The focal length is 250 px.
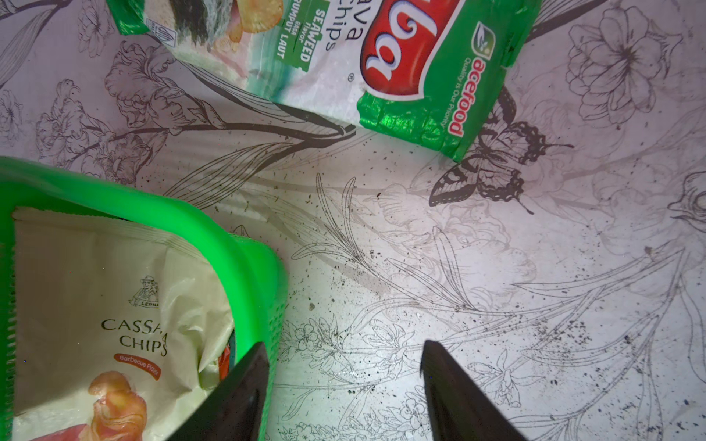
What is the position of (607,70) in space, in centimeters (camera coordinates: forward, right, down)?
(15.3, 16.1, -8.4)

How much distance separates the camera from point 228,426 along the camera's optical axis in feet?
0.217

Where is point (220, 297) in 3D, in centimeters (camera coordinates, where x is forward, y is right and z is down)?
(19.8, -10.1, 6.0)

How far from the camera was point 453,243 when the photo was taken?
0.182 meters

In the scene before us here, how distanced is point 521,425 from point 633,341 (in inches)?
3.50

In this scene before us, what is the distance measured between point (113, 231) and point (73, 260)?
3.6cm

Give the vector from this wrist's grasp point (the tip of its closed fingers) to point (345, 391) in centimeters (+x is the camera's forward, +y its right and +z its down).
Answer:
(11.6, -0.2, 8.9)

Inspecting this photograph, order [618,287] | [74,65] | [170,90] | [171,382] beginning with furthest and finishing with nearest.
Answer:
[74,65]
[170,90]
[171,382]
[618,287]

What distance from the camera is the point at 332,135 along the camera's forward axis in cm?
20.2

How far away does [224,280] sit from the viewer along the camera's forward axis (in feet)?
0.393

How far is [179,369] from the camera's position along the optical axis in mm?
202

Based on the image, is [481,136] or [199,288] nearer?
[481,136]

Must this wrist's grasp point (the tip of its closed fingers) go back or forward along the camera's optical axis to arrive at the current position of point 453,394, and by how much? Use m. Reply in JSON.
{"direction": "back", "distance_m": 0.025}

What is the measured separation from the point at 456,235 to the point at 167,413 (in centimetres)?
26.0

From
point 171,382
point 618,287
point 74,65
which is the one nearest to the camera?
point 618,287

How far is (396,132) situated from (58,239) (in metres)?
0.273

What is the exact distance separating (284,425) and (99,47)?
40.6cm

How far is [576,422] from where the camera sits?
168 mm

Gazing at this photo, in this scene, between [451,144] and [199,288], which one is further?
[199,288]

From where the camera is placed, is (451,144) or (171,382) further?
(171,382)

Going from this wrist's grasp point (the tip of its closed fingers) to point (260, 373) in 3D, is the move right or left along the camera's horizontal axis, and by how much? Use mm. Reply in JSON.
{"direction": "left", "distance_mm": 32}

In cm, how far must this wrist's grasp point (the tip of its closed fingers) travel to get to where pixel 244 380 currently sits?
3.8

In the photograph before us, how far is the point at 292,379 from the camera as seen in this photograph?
224 millimetres

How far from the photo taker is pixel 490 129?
0.563 feet

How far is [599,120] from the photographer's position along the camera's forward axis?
0.155m

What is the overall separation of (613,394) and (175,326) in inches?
12.63

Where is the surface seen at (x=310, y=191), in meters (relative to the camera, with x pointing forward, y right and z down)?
(0.209, -0.031, -0.019)
